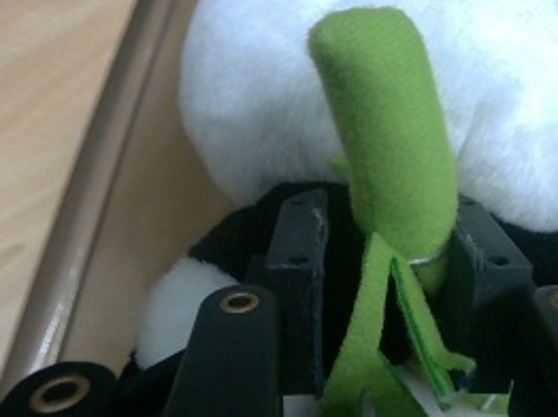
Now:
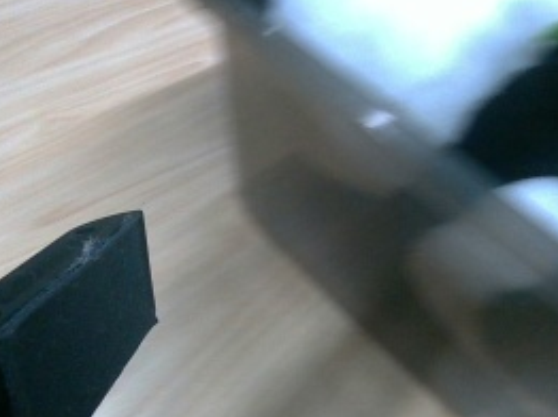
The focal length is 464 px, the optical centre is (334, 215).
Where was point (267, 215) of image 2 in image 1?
hidden
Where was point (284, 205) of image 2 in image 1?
hidden
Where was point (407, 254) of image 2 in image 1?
hidden
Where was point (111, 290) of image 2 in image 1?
on the gripper
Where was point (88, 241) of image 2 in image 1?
on the gripper
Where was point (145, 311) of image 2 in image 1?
on the gripper
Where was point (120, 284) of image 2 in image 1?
on the gripper
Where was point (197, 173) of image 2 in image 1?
hidden
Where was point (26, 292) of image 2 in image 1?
on the gripper
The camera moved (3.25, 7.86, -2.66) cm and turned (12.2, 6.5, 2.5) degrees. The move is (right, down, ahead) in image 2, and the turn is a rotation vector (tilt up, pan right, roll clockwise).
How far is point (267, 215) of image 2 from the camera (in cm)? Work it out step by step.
Same point in image 1: hidden, so can't triangulate
Depth by eye ≈ 25.3 cm
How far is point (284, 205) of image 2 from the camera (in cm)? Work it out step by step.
Same point in image 1: hidden, so can't triangulate
Depth by eye ≈ 25.9 cm
